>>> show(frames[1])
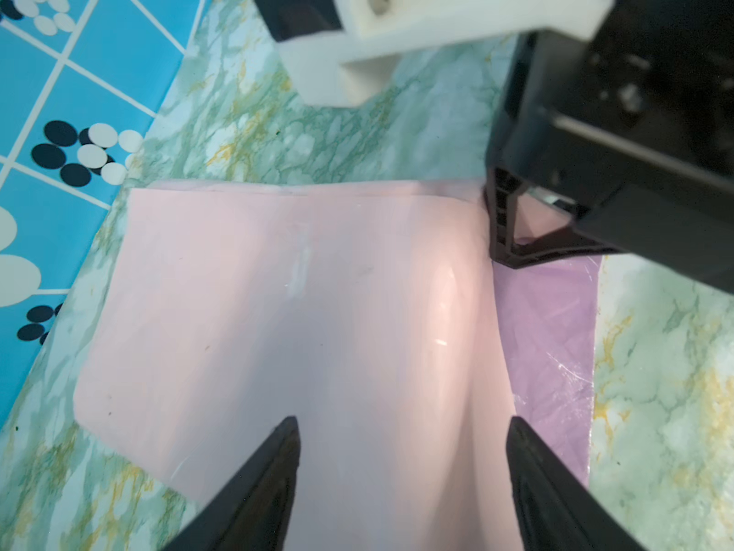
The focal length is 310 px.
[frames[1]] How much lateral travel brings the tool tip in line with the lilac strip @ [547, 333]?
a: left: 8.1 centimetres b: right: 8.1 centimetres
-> b: right: 8.1 centimetres
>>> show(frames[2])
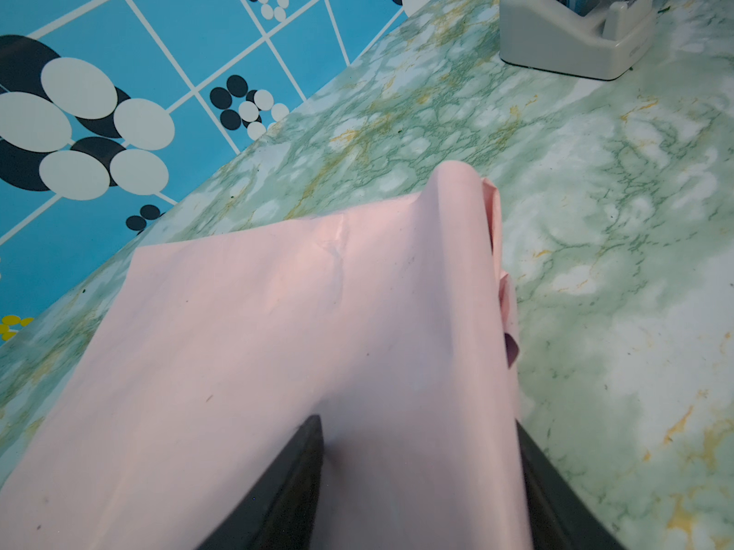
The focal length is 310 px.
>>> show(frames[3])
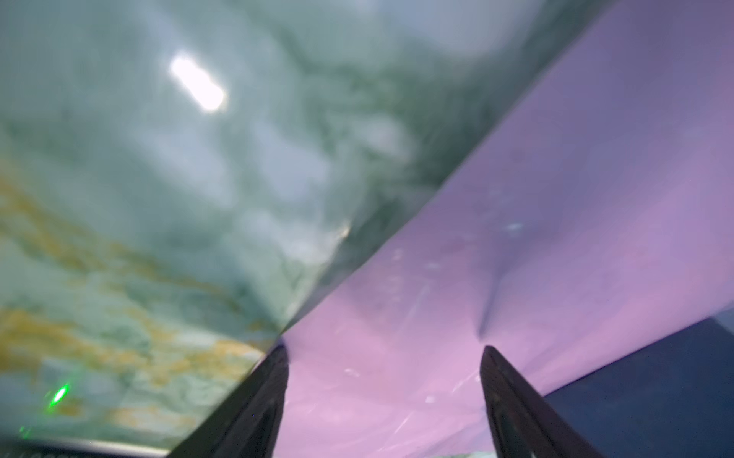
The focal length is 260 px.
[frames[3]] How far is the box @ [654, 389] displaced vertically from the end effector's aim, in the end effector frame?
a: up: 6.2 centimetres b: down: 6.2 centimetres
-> b: down: 6.2 centimetres
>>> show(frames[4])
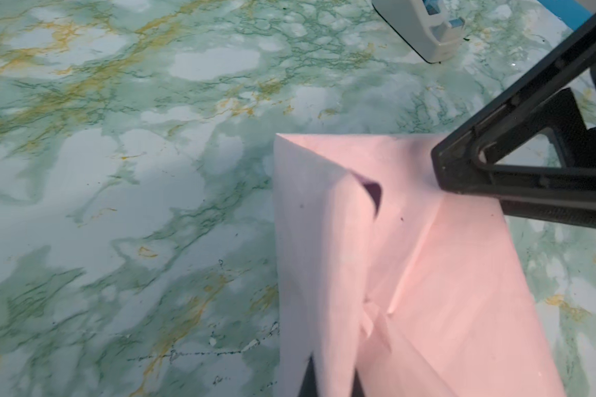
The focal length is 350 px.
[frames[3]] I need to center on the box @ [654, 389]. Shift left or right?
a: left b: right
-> b: right
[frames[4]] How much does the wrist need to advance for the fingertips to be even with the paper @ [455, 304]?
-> 2.0 centimetres.
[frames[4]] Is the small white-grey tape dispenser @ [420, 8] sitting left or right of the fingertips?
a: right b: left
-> a: right
